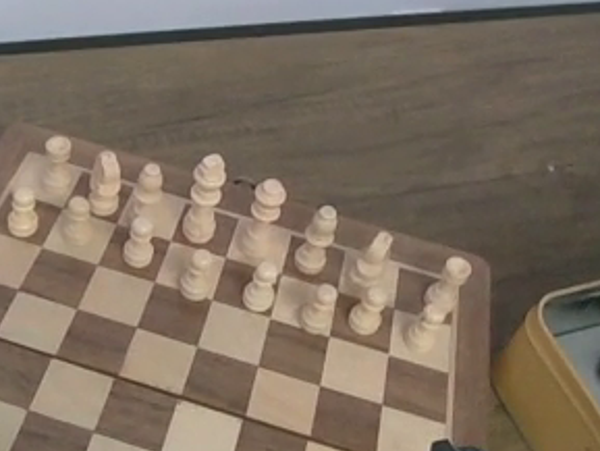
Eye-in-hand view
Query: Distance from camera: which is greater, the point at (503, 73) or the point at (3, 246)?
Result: the point at (503, 73)
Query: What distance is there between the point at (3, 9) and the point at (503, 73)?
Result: roughly 38.2 cm
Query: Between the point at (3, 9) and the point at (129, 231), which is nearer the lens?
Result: the point at (129, 231)
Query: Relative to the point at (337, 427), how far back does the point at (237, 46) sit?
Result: roughly 21.9 cm
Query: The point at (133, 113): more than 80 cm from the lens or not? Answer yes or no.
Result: no
